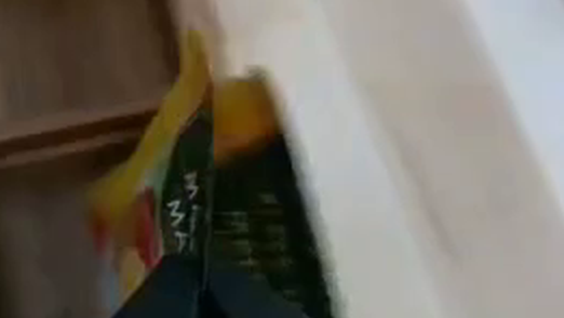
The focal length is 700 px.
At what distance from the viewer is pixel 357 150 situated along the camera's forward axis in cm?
21.3

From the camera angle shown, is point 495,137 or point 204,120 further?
point 495,137

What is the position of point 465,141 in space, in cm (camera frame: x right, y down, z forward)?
(5.2, -0.5, 22.1)

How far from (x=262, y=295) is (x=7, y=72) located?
0.131 metres

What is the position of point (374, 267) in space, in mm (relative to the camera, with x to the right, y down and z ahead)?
(25, 30, 205)

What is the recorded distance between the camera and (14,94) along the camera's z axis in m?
0.190

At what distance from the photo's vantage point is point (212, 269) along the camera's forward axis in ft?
0.330

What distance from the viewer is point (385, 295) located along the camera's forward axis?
20.4 cm

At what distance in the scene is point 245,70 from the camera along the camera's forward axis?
0.211m

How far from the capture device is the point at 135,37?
199 millimetres

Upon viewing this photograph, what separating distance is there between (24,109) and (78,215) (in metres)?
0.034

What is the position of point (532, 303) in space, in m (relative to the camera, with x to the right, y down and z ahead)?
(0.068, 0.041, 0.213)

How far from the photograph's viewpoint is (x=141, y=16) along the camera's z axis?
0.201m

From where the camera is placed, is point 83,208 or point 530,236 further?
point 530,236

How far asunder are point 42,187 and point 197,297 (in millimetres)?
110

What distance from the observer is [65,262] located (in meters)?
0.181

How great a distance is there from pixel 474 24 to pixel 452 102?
0.027 m

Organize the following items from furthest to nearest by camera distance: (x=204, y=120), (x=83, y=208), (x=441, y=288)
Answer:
1. (x=441, y=288)
2. (x=83, y=208)
3. (x=204, y=120)

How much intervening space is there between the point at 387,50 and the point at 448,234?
0.057m

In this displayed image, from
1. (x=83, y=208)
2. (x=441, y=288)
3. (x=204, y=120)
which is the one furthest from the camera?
(x=441, y=288)

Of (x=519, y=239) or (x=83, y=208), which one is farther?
(x=519, y=239)

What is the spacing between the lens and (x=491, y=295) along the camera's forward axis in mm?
211
